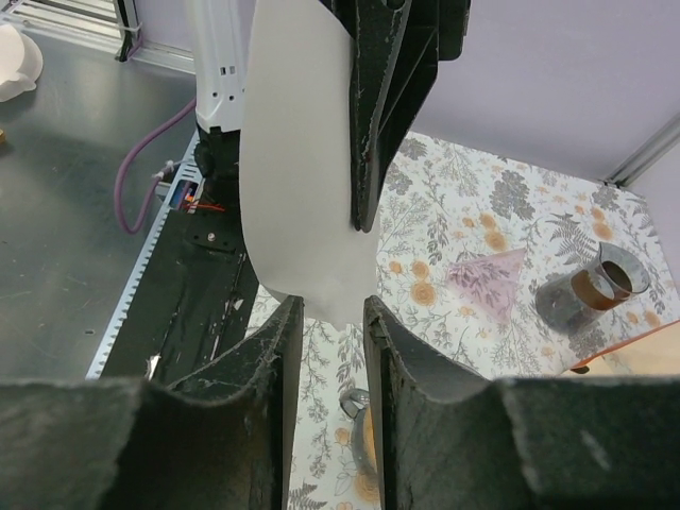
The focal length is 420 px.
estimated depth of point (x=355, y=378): 52 cm
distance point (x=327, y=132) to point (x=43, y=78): 75 cm
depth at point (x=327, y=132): 14 cm
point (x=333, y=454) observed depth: 47 cm
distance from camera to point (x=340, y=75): 14 cm
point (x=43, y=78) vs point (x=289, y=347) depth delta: 56 cm
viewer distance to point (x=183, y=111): 66 cm
